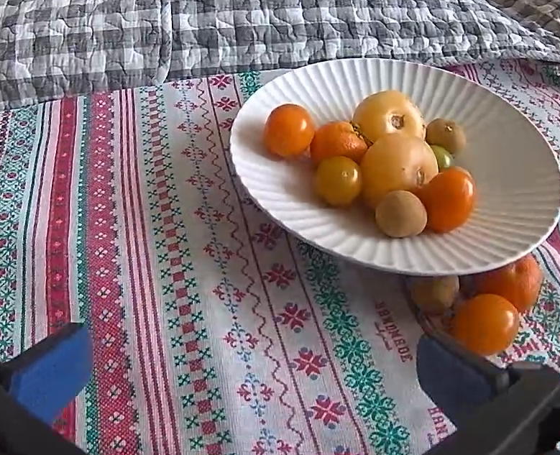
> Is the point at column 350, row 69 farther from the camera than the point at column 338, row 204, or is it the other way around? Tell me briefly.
The point at column 350, row 69 is farther.
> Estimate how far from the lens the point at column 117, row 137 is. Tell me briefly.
380 millimeters or so.
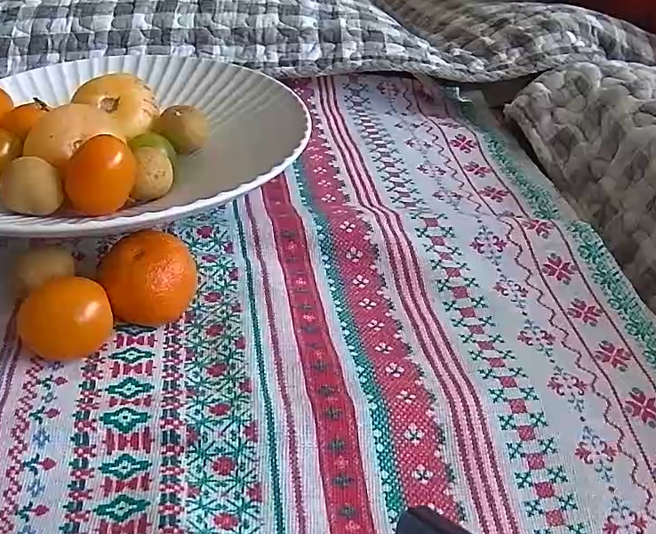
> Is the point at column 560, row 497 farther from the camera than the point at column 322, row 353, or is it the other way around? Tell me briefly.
The point at column 322, row 353 is farther.
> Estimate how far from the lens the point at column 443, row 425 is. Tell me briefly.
220 millimeters or so.
